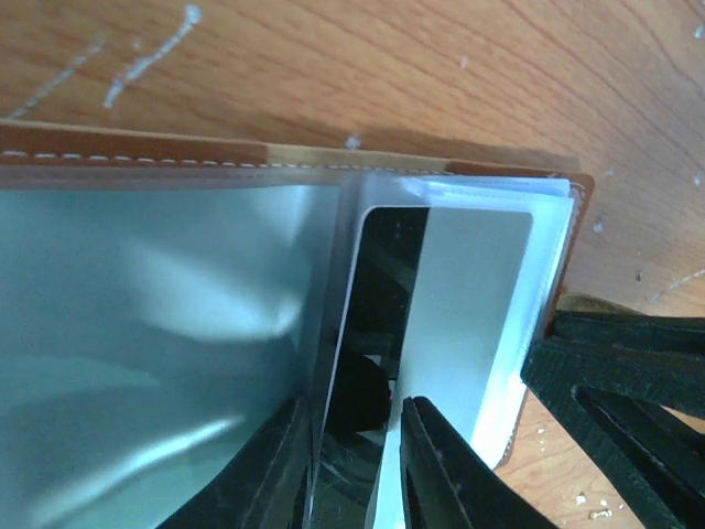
**Question:** Camera-to-pixel [681, 294] range? In centimeters, please.
**Answer:** 20.3

**Question:** Would pixel [104, 154] be more than 12cm from the camera in this shot? True or false?
**Answer:** false

**Question:** Which is further off, pixel [452, 412] or pixel [320, 120]?
**Answer:** pixel [452, 412]

**Question:** More than 30cm between the camera and pixel [492, 414]? True or false?
**Answer:** false

**Question:** How far is pixel [219, 34] to pixel [452, 412]? In centimeters, please.
**Answer:** 10.7

**Question:** Measure the straight-line distance from pixel [320, 120] to pixel [295, 190]. In centimeters, please.
**Answer:** 1.4

**Question:** What's the camera depth reading for pixel [295, 190]? In centimeters, please.
**Answer:** 8.0

